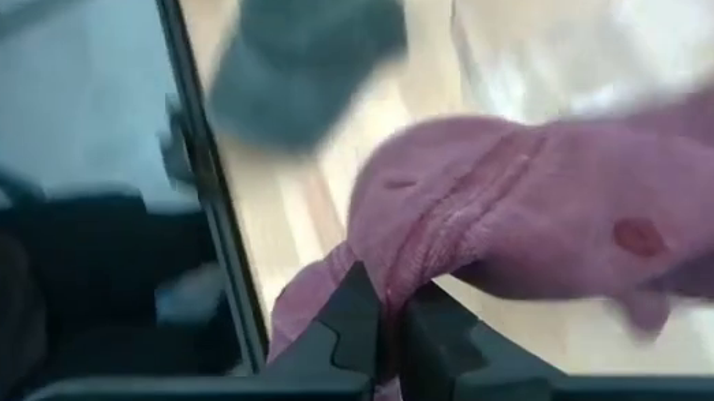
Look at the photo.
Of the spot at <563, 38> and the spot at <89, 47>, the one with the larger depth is the spot at <89, 47>.
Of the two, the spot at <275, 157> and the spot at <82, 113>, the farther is the spot at <82, 113>.
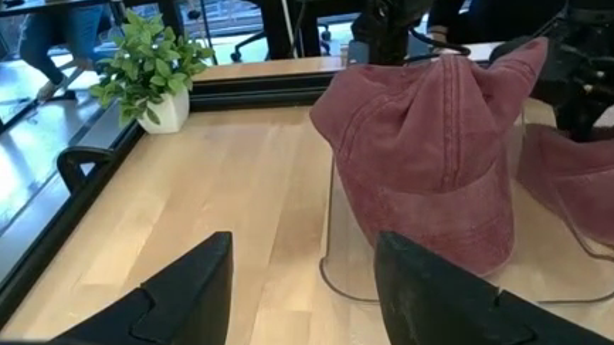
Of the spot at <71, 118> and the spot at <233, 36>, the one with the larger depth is the spot at <233, 36>.
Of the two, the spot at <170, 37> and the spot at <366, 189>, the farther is the spot at <170, 37>.
